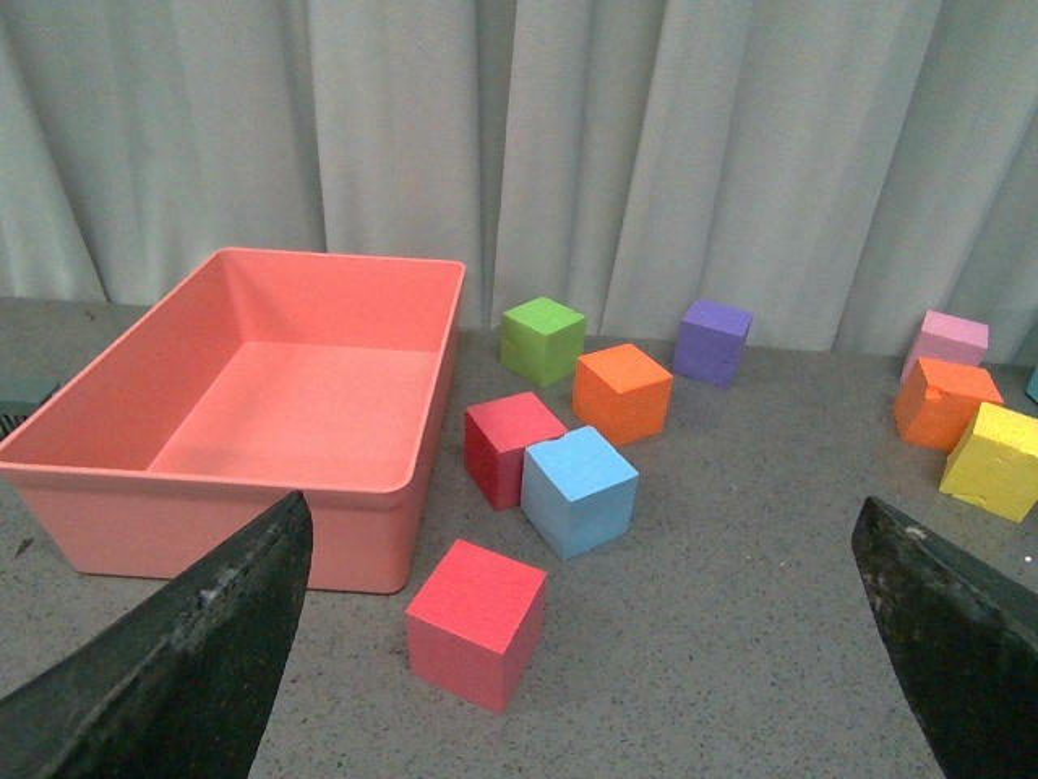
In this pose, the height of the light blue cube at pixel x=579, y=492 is 62 mm.
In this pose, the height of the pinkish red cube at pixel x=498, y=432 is 61 mm.
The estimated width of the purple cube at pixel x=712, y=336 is 62 mm.
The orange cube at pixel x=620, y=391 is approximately 86 mm in width.
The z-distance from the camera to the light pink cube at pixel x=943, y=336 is 638 mm.
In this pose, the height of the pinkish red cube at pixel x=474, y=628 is 57 mm.
